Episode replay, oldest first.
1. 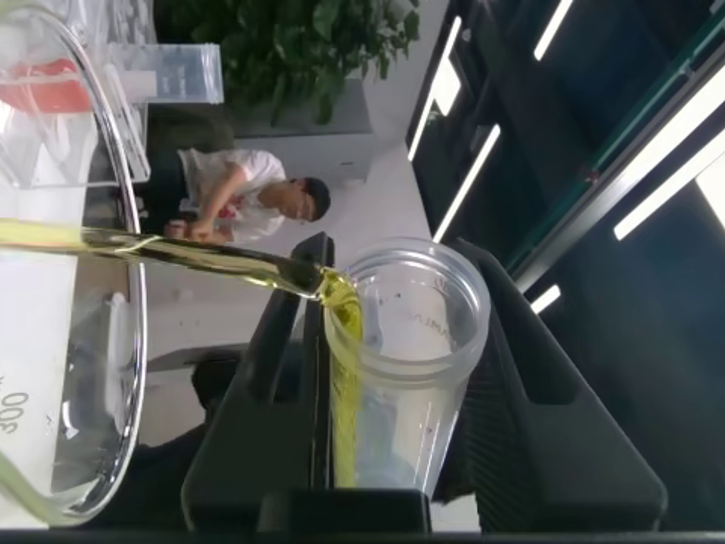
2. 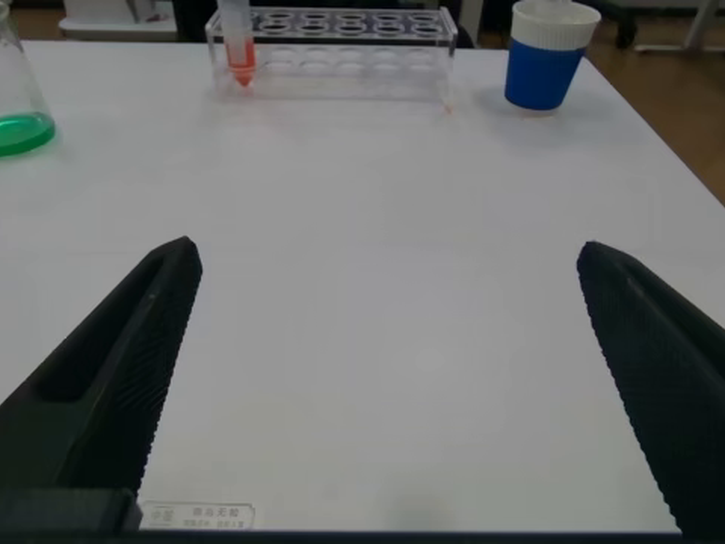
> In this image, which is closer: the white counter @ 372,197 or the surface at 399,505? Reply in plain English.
Should be the surface at 399,505.
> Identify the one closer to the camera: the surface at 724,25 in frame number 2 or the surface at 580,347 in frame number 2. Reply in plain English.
That would be the surface at 580,347 in frame number 2.
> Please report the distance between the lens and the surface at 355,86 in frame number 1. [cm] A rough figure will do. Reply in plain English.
Close to 366 centimeters.
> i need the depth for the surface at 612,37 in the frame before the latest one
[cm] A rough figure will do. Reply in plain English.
326 centimeters from the camera.
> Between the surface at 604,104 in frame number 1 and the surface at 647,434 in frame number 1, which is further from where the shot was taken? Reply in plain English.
I think the surface at 647,434 in frame number 1.
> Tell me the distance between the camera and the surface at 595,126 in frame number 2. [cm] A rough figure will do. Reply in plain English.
Close to 48 centimeters.
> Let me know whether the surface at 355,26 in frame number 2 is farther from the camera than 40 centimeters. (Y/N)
Y
